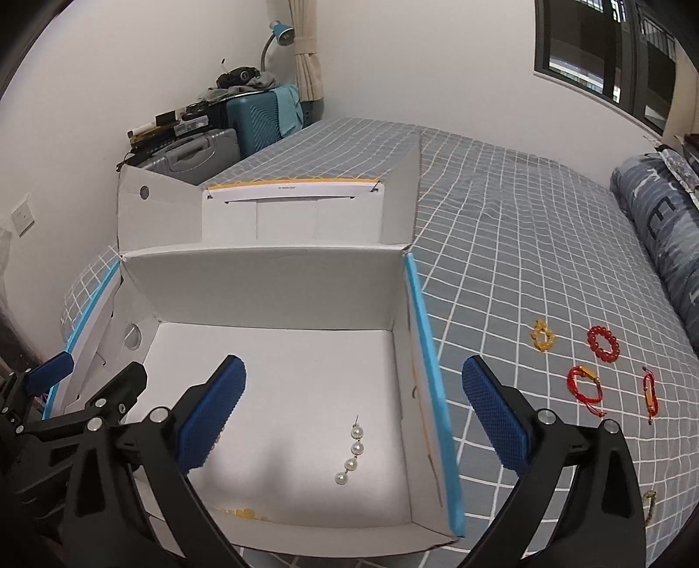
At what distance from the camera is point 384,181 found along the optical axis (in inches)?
17.80

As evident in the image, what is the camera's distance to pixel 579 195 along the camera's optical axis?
0.679 meters

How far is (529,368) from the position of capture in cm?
26.8

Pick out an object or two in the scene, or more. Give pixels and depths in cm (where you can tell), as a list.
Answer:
- red bead bracelet (603, 343)
- folded blue quilt (663, 226)
- box floor (279, 393): 25.4 cm
- yellow bracelet (541, 336)
- red cord bracelet (584, 386)

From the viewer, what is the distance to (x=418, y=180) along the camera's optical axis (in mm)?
231

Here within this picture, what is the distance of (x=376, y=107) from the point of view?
1.032 metres

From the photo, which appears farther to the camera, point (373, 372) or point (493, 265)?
point (493, 265)

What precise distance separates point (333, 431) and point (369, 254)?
0.170 m

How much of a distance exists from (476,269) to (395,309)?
0.682ft

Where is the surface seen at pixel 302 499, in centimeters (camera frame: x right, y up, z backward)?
(-4.8, -18.9, -17.7)

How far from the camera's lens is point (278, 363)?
28.0 centimetres

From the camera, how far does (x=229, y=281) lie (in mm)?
259

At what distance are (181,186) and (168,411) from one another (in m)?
0.427

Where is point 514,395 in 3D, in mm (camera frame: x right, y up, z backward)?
(55, -39, -76)

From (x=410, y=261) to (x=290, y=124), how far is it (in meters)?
1.117

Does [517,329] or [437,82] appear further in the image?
[437,82]

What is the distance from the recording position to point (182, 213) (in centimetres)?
36.9

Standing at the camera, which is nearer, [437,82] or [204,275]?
[204,275]
